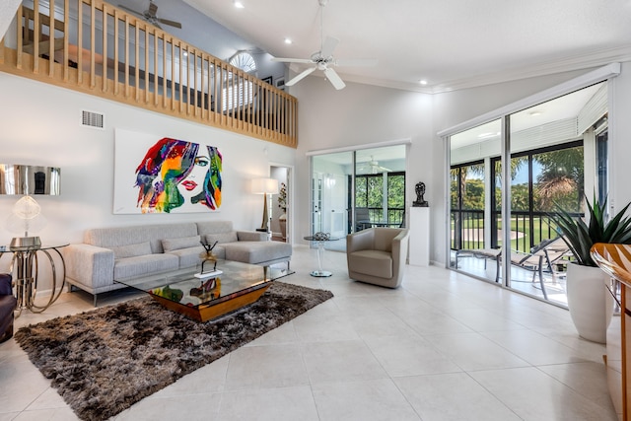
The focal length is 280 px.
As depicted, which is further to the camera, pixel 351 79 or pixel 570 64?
pixel 351 79

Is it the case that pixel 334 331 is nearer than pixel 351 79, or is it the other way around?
pixel 334 331

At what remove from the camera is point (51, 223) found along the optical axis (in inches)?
138

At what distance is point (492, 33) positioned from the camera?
3195 millimetres

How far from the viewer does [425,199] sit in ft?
17.4

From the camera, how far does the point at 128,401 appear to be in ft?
5.15

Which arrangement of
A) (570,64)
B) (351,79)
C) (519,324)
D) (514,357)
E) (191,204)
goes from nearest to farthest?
(514,357) < (519,324) < (570,64) < (191,204) < (351,79)

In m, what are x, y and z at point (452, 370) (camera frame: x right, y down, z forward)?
(0.92, 1.08, 1.92)

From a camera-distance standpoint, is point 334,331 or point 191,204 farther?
point 191,204

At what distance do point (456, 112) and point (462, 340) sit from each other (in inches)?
148

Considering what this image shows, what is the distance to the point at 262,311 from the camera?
2879 mm

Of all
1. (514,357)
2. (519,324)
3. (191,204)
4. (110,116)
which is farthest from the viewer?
(191,204)

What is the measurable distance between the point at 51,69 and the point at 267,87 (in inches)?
149

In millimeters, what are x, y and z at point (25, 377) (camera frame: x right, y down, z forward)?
(-1859, 1067, 1823)

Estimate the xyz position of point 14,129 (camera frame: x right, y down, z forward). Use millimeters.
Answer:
(-3421, -918, 3234)

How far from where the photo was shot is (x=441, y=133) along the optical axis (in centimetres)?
497

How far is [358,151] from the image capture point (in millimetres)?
6301

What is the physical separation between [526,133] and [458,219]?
169cm

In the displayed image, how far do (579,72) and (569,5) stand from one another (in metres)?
0.86

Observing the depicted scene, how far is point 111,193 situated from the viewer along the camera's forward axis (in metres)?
4.08

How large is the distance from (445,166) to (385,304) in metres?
2.96

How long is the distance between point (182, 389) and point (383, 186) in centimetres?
516

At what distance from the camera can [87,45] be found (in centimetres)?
577
